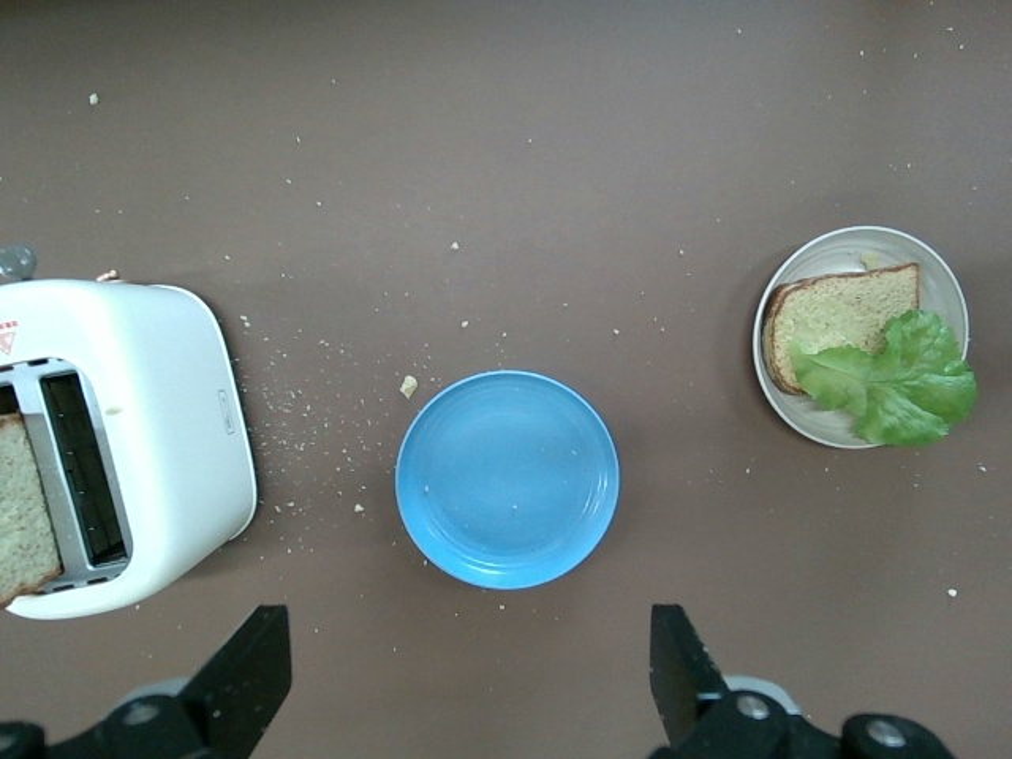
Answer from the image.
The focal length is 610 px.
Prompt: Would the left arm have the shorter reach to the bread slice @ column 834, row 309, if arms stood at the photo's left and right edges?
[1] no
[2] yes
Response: 1

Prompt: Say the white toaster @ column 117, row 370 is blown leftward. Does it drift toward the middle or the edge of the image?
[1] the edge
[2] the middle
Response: 1

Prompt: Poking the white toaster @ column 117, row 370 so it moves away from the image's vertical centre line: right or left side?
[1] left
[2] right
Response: 2

